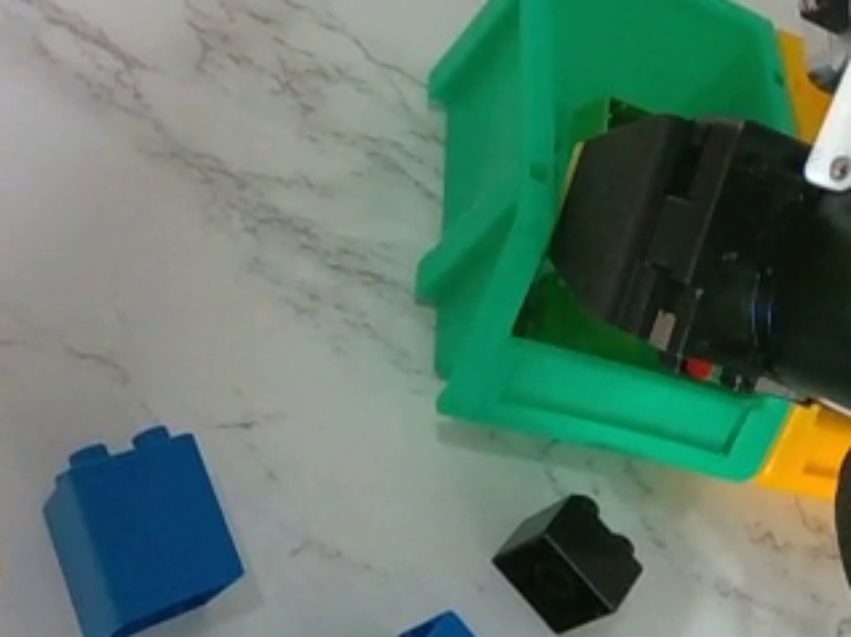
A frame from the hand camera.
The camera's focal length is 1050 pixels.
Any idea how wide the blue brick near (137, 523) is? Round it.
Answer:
4 cm
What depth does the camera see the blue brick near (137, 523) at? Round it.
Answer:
25 cm
